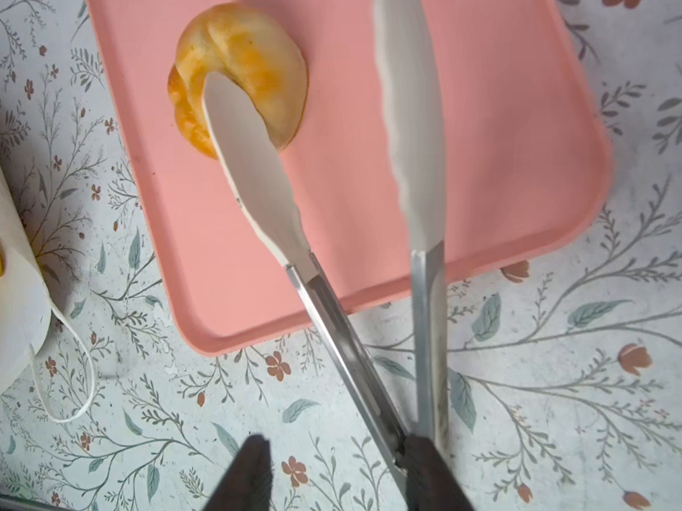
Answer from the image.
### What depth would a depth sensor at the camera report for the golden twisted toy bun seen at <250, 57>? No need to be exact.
19 cm

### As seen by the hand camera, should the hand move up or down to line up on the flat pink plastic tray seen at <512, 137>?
up

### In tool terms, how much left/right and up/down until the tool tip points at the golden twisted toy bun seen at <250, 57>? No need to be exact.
4 cm to the left; 7 cm up

